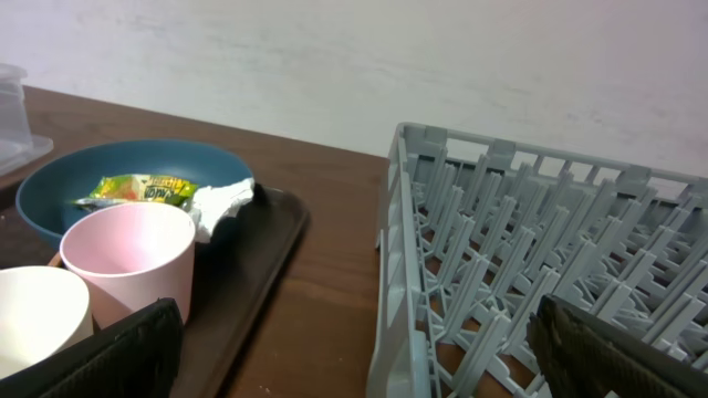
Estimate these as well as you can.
Prompt: If this photo were mirrored horizontally, on which side of the pink cup at <126, 248> would the gripper appear, right or left?
Response: left

Prompt: If the blue bowl at <195, 161> were pushed directly away from the centre of the photo, which way would it move in the image, left or right?
Response: left

